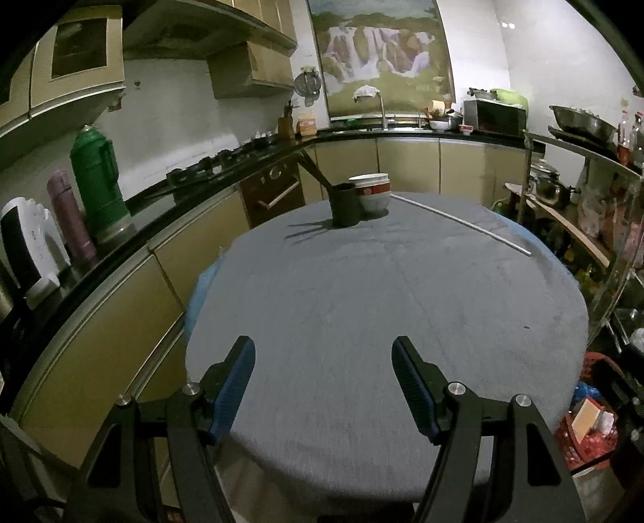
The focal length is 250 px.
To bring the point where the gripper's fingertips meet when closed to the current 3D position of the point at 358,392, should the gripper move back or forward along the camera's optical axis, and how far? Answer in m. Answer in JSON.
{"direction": "forward", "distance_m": 0.146}

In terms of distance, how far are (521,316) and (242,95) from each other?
205.0 centimetres

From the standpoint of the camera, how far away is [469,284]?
1.295 feet

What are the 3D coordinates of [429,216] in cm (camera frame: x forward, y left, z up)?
(64.7, -31.1, 17.1)

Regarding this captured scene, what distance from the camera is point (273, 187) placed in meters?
1.039

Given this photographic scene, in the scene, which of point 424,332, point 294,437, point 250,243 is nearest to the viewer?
point 294,437

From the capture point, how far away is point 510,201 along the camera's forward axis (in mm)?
1255

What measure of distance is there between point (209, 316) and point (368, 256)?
0.346 m

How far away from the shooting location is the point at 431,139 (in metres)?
1.319

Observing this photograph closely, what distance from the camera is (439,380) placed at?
0.241 ft

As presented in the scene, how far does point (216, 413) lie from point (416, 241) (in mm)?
552

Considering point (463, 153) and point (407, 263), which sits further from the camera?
point (463, 153)

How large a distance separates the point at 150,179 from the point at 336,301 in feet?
3.768

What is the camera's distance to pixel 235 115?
149.0cm

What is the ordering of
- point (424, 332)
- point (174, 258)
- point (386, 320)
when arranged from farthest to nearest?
point (174, 258) > point (386, 320) > point (424, 332)

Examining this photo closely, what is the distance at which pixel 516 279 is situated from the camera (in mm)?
379

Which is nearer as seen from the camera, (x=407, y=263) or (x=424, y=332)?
(x=424, y=332)

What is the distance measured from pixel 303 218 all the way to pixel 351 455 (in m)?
0.658

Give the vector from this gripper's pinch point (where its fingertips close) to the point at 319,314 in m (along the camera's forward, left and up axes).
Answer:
(0.271, 0.003, -0.028)

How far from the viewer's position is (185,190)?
2.272ft

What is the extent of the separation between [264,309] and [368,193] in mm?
409

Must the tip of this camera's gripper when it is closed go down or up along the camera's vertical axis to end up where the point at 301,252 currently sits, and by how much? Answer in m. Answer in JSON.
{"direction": "up", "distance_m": 0.089}

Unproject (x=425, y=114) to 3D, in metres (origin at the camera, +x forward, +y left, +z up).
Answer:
(1.641, -0.886, 1.373)

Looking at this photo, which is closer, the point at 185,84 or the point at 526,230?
the point at 526,230

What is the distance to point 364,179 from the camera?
2.035 ft

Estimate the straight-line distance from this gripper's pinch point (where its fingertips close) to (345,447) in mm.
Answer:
178

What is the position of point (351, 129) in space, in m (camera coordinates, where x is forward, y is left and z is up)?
(1.857, -0.263, 1.267)
